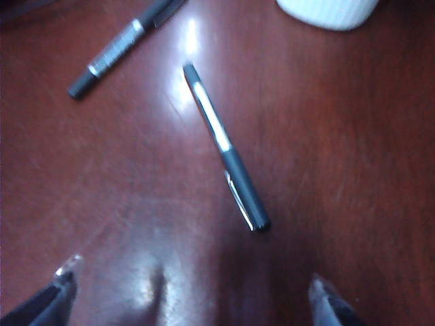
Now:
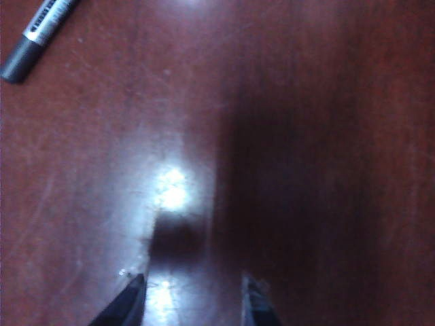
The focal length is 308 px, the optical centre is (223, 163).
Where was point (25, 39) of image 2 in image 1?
[88, 70]
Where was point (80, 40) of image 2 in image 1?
[123, 76]
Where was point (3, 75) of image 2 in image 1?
[69, 91]
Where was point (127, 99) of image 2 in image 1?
[151, 109]
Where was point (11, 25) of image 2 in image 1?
[77, 67]
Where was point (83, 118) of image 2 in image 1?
[120, 121]
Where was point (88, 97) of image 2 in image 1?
[125, 108]
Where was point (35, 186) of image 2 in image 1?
[79, 166]
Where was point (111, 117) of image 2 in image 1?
[139, 120]
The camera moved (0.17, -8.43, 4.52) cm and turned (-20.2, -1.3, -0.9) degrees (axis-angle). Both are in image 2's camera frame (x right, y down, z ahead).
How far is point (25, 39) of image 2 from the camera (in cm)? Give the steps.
Same point in image 1: (88, 70)
Lens distortion: small
With the camera's turn undone = (88, 70) rotated by (20.2, 1.3, 0.9) degrees = (73, -70)
Shift in y = -70 − 39 = -109 px
Pixels from centre = -70 − 163 = -233 px
Depth = (focal length × move down − pixels from centre × move ahead) / shift = (308 × (-8.43) − (-233) × 4.52) / (-109) = (-2596.44 − (-1053.16)) / (-109) = -1543.28 / (-109) = 14.2 cm
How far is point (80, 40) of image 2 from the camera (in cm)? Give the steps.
Same point in image 1: (123, 76)
Lens distortion: small
With the camera's turn undone = (123, 76) rotated by (20.2, 1.3, 0.9) degrees = (115, -61)
Shift in y = -61 − 40 = -101 px
Pixels from centre = -61 − 163 = -224 px
Depth = (focal length × move down − pixels from centre × move ahead) / shift = (308 × (-8.43) − (-224) × 4.52) / (-101) = (-2596.44 − (-1012.48)) / (-101) = -1583.96 / (-101) = 15.7 cm
